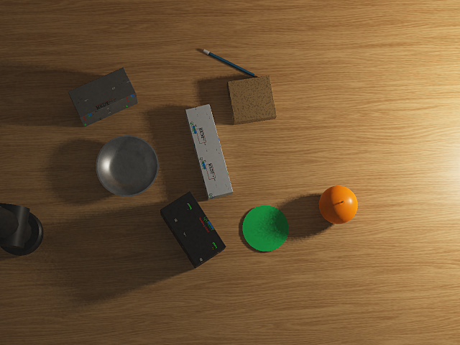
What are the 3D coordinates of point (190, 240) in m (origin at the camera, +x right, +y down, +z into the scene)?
(-0.076, 0.131, 1.591)

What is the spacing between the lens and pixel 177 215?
1599 mm

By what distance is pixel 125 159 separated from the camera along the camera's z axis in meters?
1.687

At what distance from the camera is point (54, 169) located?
1.678 metres

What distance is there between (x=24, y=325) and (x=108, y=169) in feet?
1.146

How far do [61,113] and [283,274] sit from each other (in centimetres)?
56.4

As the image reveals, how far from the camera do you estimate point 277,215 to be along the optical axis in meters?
1.688

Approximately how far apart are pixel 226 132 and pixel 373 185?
0.325m

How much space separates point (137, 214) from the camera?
1673 millimetres

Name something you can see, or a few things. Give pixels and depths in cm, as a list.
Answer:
- box [251,100]: 170.2 cm

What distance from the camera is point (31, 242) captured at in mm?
1614

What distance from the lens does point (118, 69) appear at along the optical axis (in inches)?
64.77

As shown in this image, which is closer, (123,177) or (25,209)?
(25,209)

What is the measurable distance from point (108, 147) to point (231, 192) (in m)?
0.267

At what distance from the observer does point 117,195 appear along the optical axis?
5.395 ft

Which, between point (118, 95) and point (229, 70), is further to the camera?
point (229, 70)

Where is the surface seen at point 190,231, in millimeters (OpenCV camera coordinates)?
(-76, 113, 1595)

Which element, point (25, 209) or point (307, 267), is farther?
point (307, 267)
